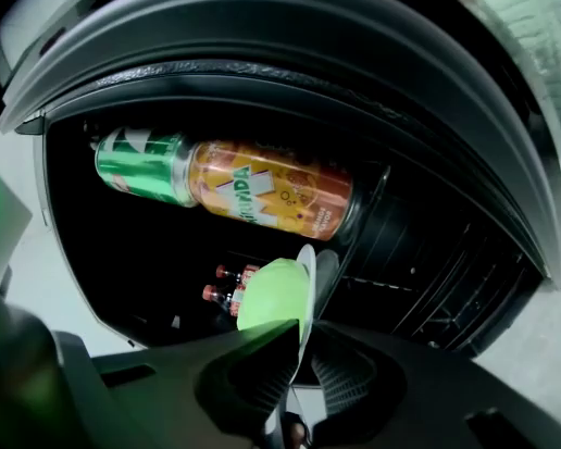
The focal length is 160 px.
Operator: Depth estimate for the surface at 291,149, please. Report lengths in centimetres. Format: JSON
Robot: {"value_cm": 10.0}
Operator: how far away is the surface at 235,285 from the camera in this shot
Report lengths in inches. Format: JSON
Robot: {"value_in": 12.3}
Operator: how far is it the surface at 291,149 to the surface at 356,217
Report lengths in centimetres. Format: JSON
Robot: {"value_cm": 6.2}
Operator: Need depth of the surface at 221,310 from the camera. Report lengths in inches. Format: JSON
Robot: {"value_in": 11.5}
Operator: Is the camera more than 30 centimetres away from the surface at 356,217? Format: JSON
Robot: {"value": false}
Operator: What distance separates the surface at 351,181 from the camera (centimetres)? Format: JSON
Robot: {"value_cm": 10.0}
